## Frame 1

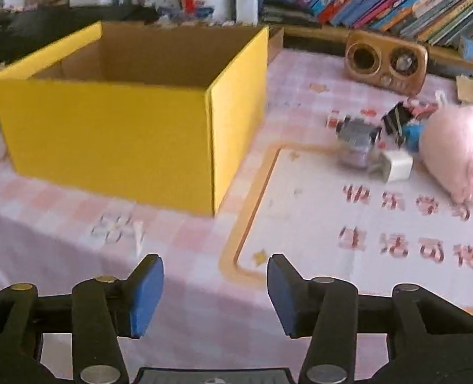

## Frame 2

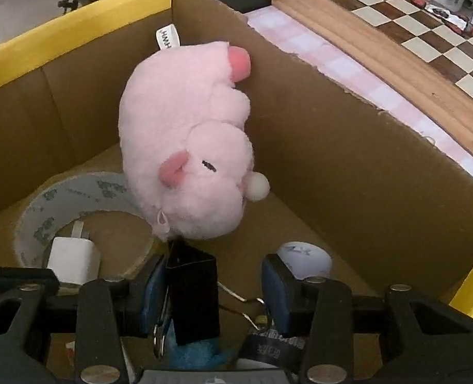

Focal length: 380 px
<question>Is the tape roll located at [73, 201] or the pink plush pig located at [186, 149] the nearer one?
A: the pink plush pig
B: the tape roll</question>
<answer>A</answer>
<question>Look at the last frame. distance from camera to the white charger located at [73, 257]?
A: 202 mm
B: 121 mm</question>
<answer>A</answer>
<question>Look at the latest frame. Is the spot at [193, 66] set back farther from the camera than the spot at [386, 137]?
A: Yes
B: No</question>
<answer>A</answer>
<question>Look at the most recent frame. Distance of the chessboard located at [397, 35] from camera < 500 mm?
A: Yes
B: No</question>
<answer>A</answer>
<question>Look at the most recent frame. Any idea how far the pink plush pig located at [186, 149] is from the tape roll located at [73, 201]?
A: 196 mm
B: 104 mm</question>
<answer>B</answer>
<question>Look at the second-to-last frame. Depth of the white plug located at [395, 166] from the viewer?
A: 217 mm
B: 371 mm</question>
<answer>B</answer>
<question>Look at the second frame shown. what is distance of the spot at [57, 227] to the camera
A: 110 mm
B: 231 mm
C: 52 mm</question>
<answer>B</answer>
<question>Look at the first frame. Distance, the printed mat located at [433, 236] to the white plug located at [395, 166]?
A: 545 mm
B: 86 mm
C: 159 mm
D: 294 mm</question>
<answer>B</answer>
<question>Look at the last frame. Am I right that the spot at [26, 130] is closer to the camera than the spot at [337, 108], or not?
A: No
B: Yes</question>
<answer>A</answer>
